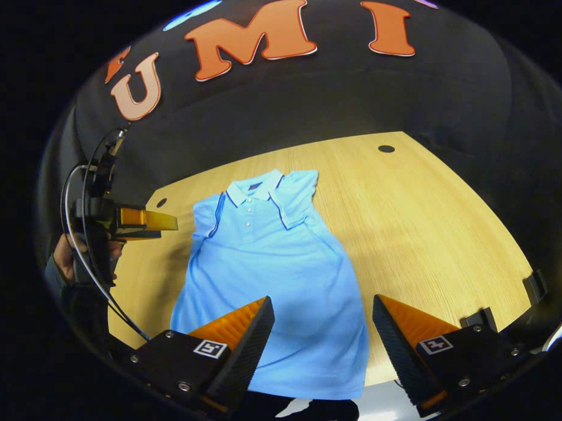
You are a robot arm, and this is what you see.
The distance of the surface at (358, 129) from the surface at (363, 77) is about 228 millimeters.
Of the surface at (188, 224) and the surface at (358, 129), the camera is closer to the surface at (188, 224).
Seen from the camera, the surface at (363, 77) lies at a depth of 414 millimeters.
